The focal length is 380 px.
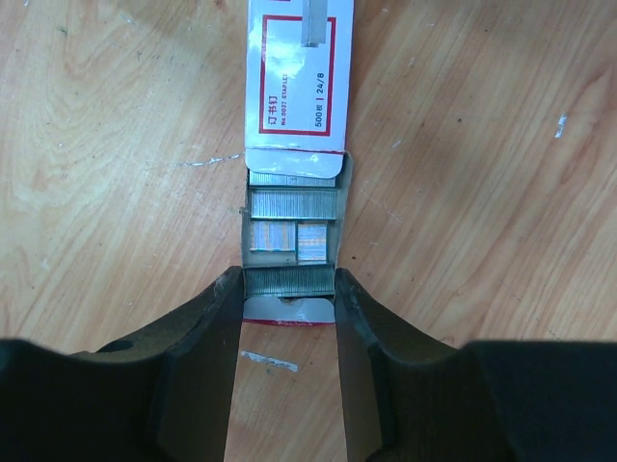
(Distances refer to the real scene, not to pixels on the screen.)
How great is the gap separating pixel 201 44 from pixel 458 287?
147 millimetres

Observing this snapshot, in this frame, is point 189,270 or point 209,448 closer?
point 209,448

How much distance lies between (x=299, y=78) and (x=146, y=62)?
0.065 m

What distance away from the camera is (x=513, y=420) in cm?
3.0

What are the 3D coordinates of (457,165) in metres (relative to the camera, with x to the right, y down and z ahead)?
(0.062, -0.026, 0.154)

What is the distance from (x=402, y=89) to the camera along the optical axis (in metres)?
0.151

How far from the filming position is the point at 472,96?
0.150 metres

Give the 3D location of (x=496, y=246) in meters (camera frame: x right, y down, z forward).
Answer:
(0.080, 0.008, 0.157)

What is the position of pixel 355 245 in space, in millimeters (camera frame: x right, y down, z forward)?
(21, 7, 159)

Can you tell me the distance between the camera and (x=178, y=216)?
0.159 m

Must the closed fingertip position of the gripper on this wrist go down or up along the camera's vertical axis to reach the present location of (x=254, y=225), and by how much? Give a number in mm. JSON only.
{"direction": "up", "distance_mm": 21}

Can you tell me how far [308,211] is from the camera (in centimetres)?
15.0

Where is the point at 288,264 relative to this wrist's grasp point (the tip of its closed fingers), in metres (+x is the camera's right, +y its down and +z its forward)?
(-0.001, -0.005, 0.006)

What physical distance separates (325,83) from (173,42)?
2.56 inches

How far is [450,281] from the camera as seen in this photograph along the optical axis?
0.523 ft

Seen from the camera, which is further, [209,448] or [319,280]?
[319,280]

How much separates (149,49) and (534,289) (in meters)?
0.189

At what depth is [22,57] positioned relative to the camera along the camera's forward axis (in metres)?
0.153

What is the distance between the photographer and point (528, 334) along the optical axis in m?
0.161

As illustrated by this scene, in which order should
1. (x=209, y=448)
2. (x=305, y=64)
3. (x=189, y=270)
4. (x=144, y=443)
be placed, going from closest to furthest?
(x=144, y=443) → (x=209, y=448) → (x=305, y=64) → (x=189, y=270)

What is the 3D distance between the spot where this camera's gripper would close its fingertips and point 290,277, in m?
0.007

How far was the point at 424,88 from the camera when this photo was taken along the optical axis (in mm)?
151

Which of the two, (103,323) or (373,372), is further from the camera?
(103,323)

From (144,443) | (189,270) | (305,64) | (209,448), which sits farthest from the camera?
(189,270)

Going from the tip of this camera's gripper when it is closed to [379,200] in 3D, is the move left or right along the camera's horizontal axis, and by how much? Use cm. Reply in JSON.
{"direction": "right", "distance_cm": 3.7}

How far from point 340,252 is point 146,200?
85 millimetres
